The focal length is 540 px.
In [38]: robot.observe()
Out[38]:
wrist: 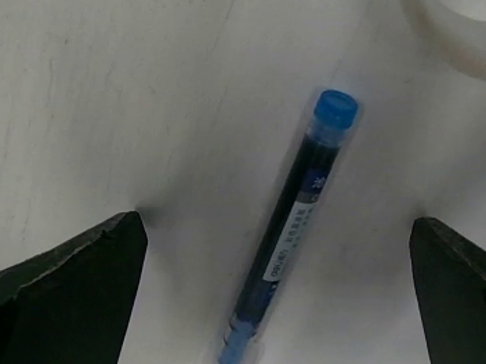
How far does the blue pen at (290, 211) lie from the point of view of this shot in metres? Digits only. 0.143
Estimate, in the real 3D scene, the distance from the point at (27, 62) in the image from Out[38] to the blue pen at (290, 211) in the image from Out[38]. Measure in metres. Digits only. 0.074
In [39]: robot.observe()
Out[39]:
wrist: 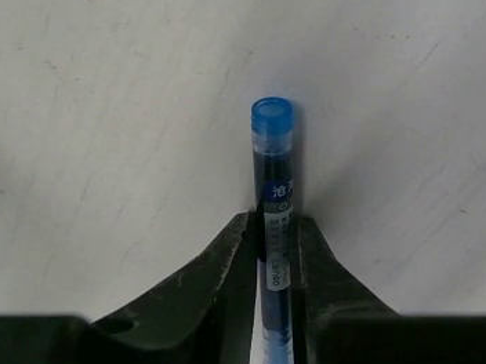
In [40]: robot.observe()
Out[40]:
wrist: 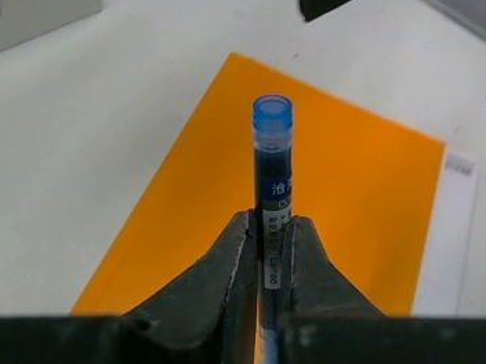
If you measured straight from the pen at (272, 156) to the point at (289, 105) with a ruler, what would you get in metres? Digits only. 0.012
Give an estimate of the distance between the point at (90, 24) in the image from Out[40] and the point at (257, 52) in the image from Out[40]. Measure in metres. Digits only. 0.149
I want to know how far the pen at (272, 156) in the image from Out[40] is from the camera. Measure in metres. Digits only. 0.125
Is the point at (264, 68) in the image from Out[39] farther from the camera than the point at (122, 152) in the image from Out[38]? no
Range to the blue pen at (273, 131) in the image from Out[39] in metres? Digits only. 0.123
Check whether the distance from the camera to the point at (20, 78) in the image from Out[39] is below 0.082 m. no
